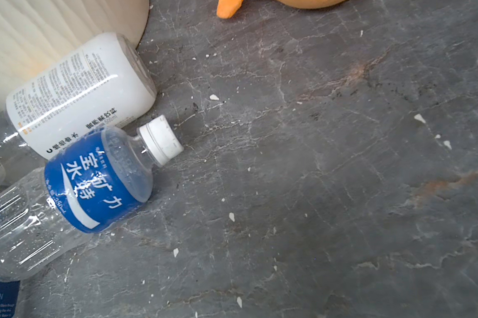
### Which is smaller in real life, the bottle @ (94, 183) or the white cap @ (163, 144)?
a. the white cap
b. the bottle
a

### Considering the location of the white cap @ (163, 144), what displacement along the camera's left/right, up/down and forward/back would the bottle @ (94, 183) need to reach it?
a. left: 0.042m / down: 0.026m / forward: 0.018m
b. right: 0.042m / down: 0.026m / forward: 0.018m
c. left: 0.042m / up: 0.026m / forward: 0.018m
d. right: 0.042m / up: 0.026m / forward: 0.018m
d

